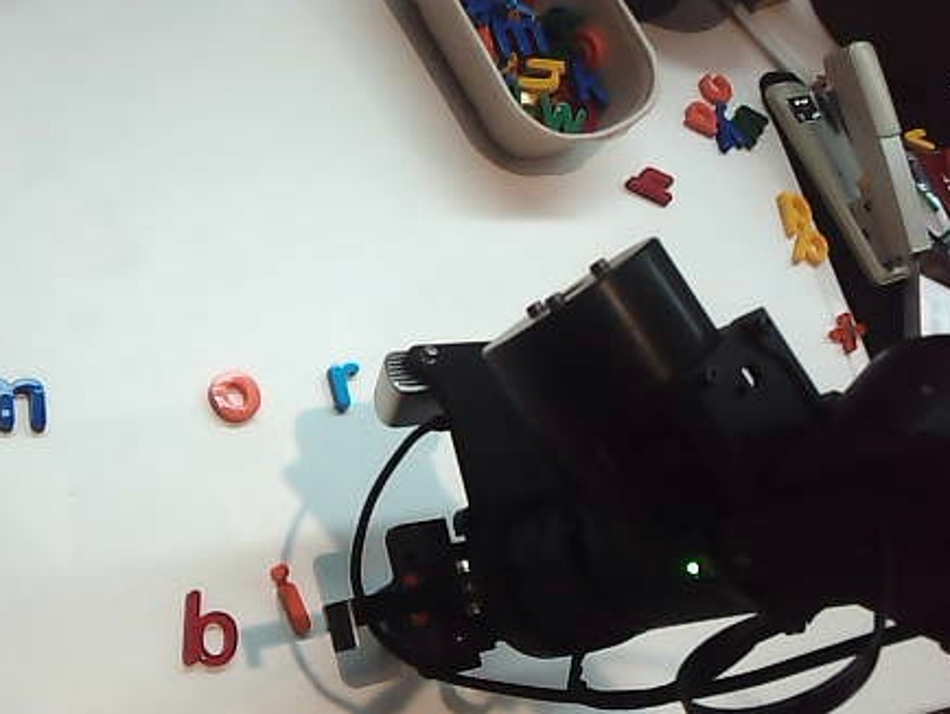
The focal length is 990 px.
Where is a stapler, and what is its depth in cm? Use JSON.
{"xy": [839, 121], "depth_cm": 69.6}
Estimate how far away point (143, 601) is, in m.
0.429
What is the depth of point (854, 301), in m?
0.674
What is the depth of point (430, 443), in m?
0.511
